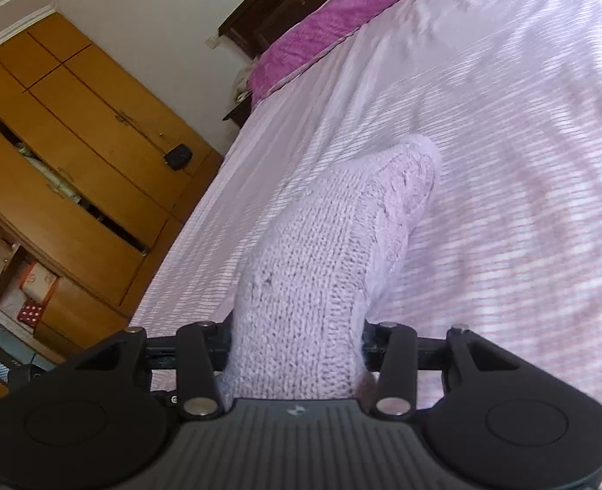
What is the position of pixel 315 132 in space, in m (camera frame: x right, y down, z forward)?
(0.032, -0.246, 0.690)

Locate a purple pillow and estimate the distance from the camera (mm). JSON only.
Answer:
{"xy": [342, 15], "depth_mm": 1134}

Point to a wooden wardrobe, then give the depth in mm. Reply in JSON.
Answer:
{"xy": [58, 142], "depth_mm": 1721}

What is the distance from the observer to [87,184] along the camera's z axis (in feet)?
6.080

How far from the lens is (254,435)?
0.050 meters

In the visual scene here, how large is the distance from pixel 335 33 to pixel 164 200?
67.33 inches

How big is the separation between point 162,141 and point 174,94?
440 mm

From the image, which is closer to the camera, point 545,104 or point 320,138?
point 545,104

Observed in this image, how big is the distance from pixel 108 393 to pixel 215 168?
112.55 inches

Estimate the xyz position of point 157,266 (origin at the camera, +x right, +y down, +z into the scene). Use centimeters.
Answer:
(-99.8, 15.6, 211.6)

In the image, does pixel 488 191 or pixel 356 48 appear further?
pixel 356 48

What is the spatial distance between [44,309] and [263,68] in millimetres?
1981

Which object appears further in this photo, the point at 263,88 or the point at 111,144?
the point at 111,144

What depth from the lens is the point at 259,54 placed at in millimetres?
1936

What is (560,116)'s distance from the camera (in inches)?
9.37

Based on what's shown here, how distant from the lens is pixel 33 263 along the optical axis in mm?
1620

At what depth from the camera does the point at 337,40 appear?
3.940 ft

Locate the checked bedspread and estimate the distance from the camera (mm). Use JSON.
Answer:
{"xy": [517, 186], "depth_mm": 239}

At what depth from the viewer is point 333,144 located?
0.586 metres

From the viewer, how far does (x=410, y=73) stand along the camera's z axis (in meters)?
0.553

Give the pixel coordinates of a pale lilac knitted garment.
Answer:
[334, 238]
